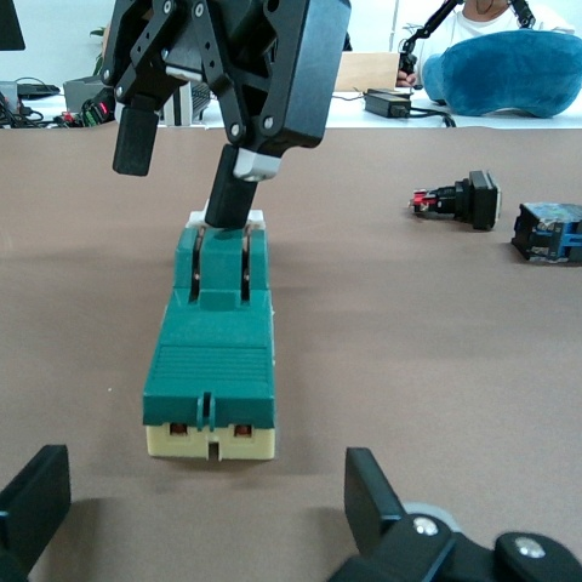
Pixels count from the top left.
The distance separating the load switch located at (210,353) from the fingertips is 0.042 m.
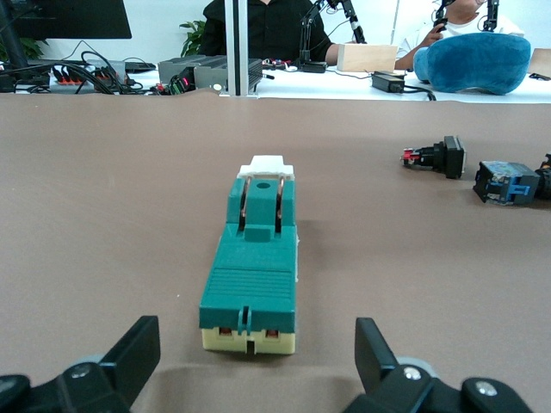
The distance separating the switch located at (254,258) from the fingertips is 0.038 m.
